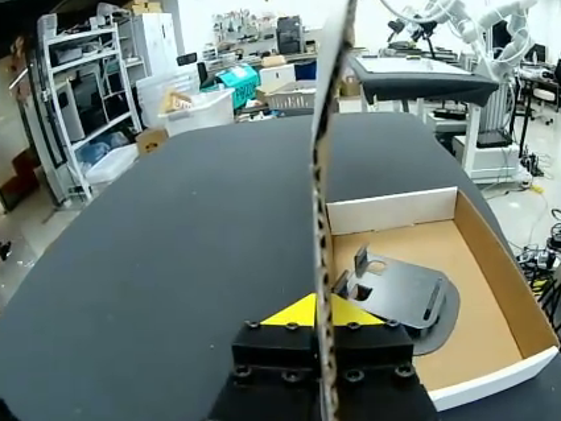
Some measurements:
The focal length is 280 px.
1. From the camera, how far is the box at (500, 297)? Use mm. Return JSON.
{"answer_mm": 160}
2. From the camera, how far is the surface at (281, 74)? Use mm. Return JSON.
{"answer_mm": 3556}
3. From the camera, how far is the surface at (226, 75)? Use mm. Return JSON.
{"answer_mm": 1511}
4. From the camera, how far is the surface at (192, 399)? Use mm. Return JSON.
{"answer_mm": 160}
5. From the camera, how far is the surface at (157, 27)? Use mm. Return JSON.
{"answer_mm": 3388}
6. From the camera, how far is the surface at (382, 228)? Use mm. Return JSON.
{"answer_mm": 266}
